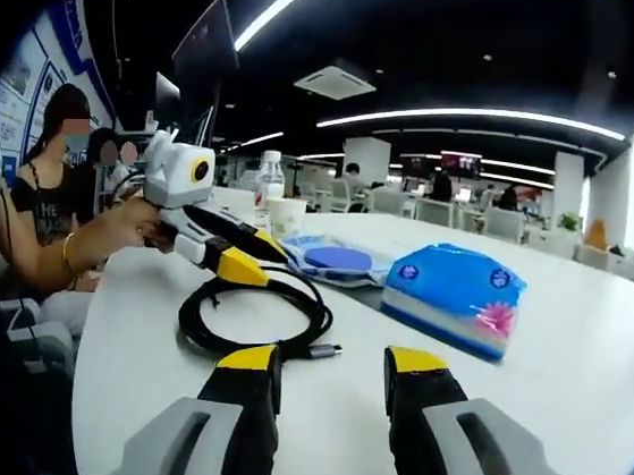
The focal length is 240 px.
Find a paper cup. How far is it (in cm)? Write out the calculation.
Location: (287, 212)
Edge pixels: (270, 218), (303, 218)
Apparent size = 303 - 270 = 33 px
Physical size: about 6.0 cm
Depth = focal length * physical size / apparent size = 240 * 6.0 / 33 = 43.6 cm
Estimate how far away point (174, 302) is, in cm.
19.7
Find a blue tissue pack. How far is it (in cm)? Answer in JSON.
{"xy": [450, 291], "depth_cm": 18.6}
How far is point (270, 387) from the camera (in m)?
0.08
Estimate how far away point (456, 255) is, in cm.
19.8
